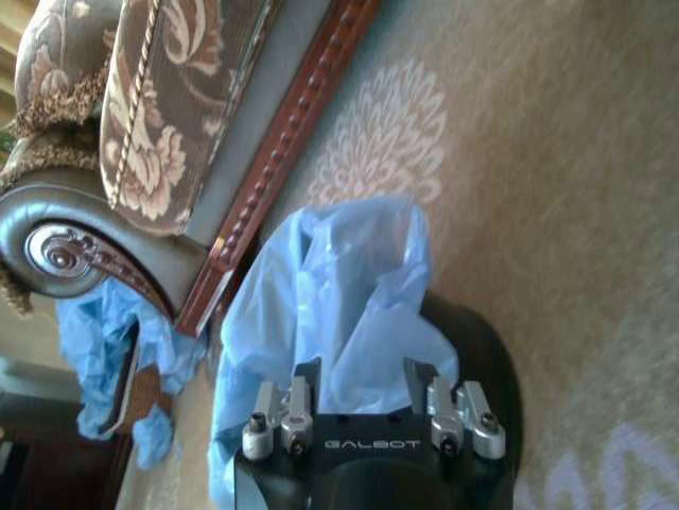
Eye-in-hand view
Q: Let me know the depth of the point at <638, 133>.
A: 35.7 cm
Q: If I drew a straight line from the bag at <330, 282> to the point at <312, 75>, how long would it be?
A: 56.5 cm
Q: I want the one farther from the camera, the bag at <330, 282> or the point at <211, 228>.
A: the point at <211, 228>
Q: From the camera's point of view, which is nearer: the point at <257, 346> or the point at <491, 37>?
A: the point at <257, 346>
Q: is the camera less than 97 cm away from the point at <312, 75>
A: yes
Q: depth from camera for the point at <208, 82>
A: 63.6 cm
